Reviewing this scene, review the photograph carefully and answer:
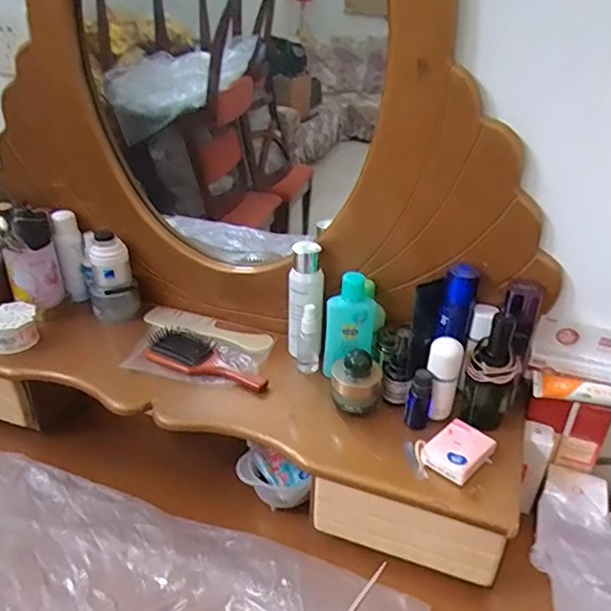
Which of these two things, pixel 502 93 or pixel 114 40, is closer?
pixel 502 93

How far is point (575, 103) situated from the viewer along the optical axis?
0.58 metres

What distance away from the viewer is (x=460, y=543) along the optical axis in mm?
606

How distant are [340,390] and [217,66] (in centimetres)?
160.6

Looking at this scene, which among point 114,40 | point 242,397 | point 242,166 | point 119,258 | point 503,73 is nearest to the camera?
point 503,73

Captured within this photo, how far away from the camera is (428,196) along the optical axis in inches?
25.91

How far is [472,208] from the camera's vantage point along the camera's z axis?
0.64 meters

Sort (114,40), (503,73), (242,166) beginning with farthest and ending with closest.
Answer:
1. (242,166)
2. (114,40)
3. (503,73)

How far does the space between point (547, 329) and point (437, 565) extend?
0.31 metres

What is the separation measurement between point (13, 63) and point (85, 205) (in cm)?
22.6

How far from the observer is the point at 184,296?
2.899ft

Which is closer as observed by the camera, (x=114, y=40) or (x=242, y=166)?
(x=114, y=40)

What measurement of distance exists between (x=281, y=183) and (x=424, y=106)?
2.20 m

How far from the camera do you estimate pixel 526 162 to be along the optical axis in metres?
0.61

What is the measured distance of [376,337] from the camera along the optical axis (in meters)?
0.74

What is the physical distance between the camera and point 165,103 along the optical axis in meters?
1.96

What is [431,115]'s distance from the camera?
61.7cm

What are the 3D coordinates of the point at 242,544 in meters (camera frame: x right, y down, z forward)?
(-0.078, 0.294, 0.676)

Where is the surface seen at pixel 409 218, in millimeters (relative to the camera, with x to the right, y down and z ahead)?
(128, -108, 678)

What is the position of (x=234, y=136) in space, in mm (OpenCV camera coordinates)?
(-279, -659, 2148)

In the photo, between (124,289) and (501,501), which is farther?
(124,289)

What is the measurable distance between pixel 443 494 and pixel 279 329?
35.4 cm

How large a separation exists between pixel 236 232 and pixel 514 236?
88.1cm
